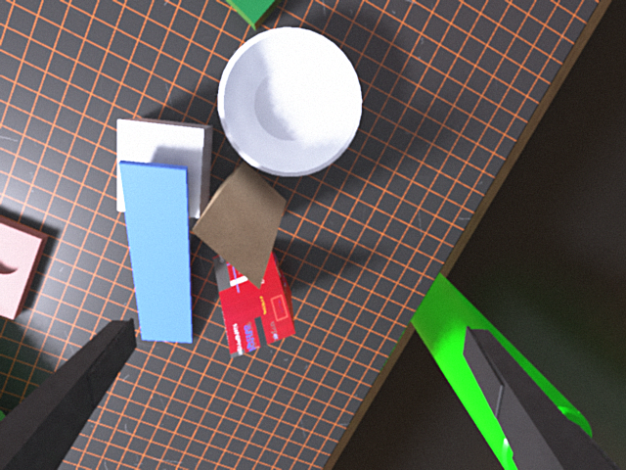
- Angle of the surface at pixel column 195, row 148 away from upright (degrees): 90°
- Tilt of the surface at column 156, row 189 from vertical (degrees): 67°
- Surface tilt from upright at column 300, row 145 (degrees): 54°
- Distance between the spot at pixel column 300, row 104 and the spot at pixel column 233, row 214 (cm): 11.8 centimeters
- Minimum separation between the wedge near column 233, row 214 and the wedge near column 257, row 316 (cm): 1.1 centimeters
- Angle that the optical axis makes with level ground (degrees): 73°
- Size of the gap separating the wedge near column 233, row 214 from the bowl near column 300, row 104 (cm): 1.2 centimeters
